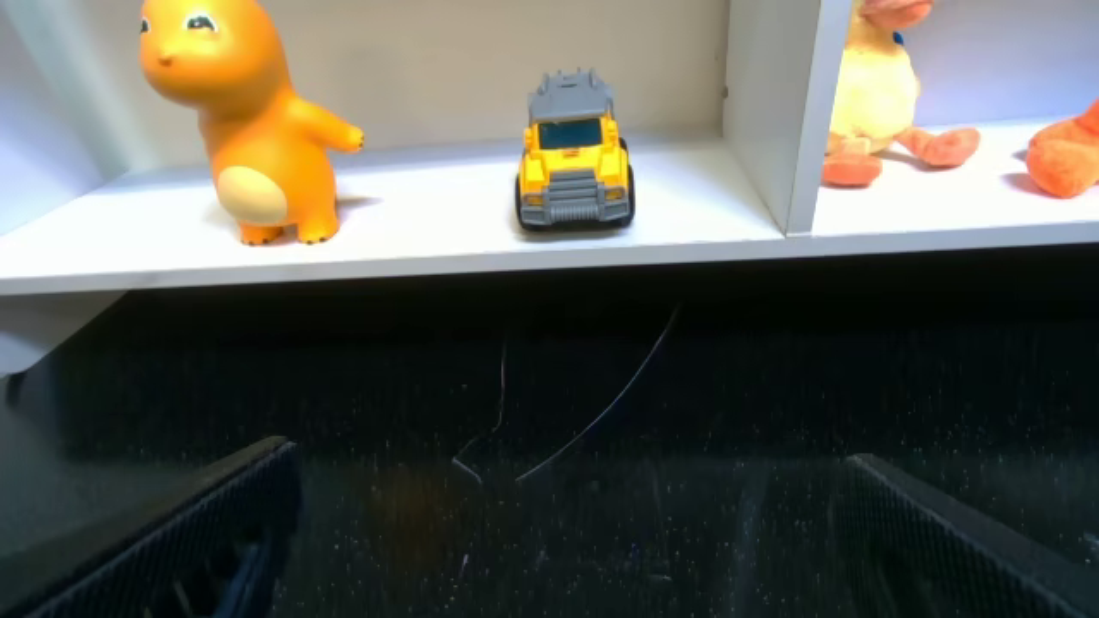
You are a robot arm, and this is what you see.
Were the plush duck exchanged with an item placed at the very middle of the picture, in which direction, left or right, would the item be carried?
Answer:
right
Two claims: the yellow truck is to the left of the plush duck, or the yellow truck is to the right of the plush duck, from the camera's view. Which direction appears in the false claim: right or left?
Answer:
right
